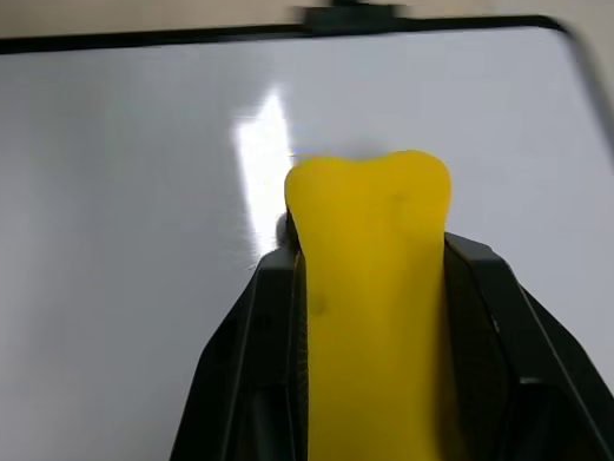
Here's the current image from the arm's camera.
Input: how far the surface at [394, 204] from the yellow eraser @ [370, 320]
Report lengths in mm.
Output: Roughly 25 mm in a straight line.
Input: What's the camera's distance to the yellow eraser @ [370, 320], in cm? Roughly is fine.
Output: It's 9 cm away.
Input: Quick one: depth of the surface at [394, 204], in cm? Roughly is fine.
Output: I'd say 10 cm.
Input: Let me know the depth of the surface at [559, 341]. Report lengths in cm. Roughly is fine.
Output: 7 cm.
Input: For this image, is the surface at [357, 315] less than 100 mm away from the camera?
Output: Yes
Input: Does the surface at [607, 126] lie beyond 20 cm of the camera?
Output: No
